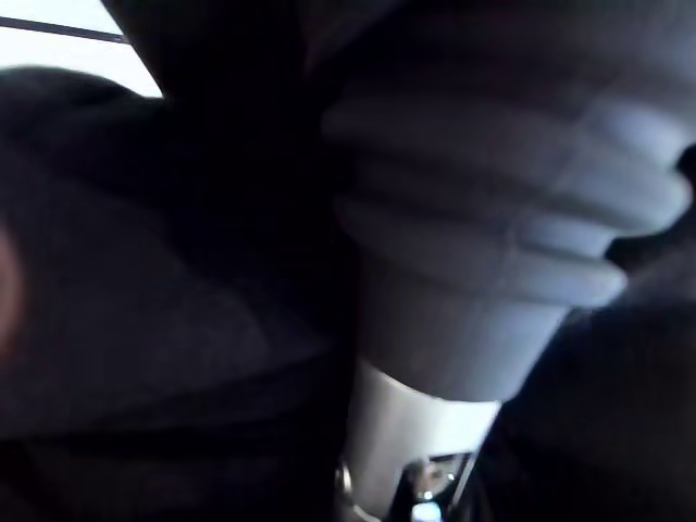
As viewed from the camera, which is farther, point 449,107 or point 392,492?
point 392,492

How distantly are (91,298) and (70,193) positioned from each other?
0.099 feet

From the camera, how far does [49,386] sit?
0.069m

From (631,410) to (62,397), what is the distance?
122 millimetres

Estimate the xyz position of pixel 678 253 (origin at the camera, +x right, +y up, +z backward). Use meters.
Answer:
(0.064, 0.004, -0.065)

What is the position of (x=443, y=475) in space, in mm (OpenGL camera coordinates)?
(18, -41, -67)

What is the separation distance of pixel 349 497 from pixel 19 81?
14.3 centimetres

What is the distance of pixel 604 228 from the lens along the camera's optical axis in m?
0.051

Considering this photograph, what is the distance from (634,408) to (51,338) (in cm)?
12.7

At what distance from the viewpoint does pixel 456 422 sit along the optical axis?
0.203 ft

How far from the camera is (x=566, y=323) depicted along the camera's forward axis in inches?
3.09

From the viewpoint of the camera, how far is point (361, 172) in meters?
0.056

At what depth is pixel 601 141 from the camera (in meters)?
0.045

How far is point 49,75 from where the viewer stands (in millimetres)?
96

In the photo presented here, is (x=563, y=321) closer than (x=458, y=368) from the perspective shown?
No

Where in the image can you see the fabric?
(164, 305)

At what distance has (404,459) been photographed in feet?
0.215
